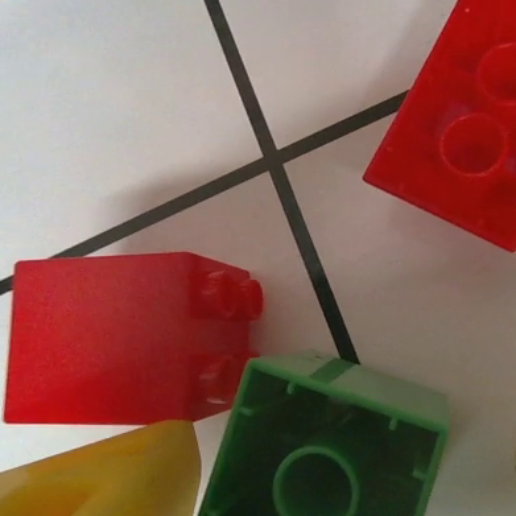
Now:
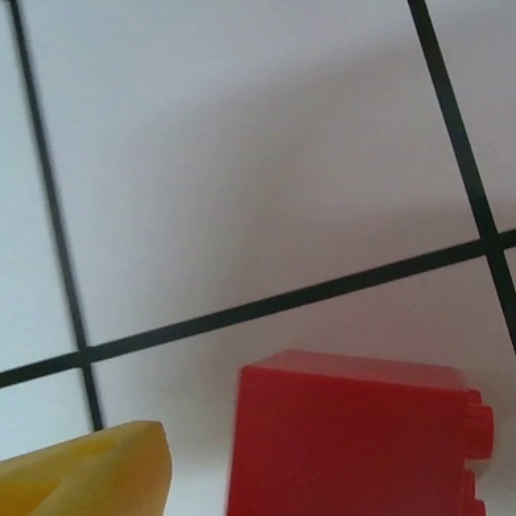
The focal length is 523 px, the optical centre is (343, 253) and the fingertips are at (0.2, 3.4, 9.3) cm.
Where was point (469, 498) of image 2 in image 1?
[234, 351]
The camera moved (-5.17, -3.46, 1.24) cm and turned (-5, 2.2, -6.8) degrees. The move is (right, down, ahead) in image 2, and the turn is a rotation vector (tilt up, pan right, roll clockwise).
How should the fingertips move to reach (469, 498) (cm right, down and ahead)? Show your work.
In image 1: (234, 351)
Lens distortion: small
Without the rotation = (234, 351) rotated by (5, -2.2, 6.8) degrees = (206, 290)
Disparity in x = 206 − 469 = -263 px
Pixels from centre = 206 − 343 = -137 px
Depth = (focal length × move right − pixels from centre × move ahead) ÷ disparity = (523 × (-5.17) − (-137) × 1.24) ÷ (-263) = (-2703.91 − (-169.88)) ÷ (-263) = -2534.03 ÷ (-263) = 9.6 cm
Right of the camera = (x − centre x) × depth ÷ focal length = (469 − 343) × 9.6 ÷ 523 = 2.3 cm
Down from the camera = (y − centre y) × depth ÷ focal length = (498 − 253) × 9.6 ÷ 523 = 4.5 cm
From the fingertips = (right, down, depth) − fingertips = (2.3, 4.5, 9.6) − (0.2, 3.4, 9.3) = (2.1, 1.1, 0.3) cm
Between the fingers? maybe
